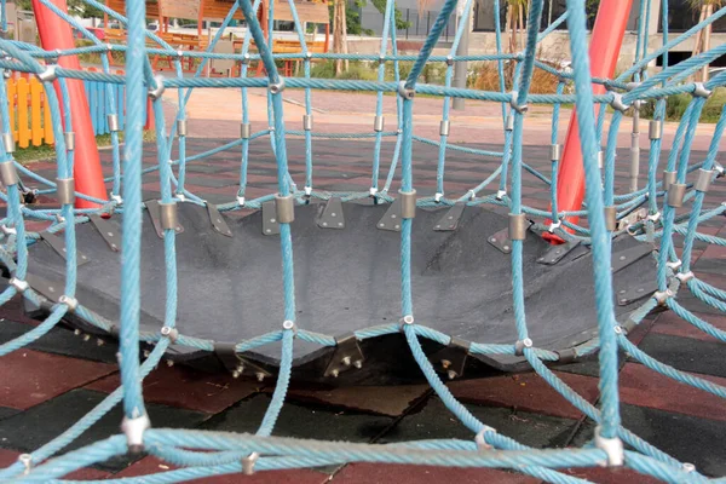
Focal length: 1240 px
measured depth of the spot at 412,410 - 2.64 m
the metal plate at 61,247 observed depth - 2.87 m
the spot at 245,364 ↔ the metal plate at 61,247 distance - 0.70 m
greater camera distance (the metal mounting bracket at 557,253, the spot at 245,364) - The metal mounting bracket at 557,253
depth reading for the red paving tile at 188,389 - 2.71 m
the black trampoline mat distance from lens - 3.10 m
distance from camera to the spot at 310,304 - 2.97 m
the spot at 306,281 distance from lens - 3.10 m
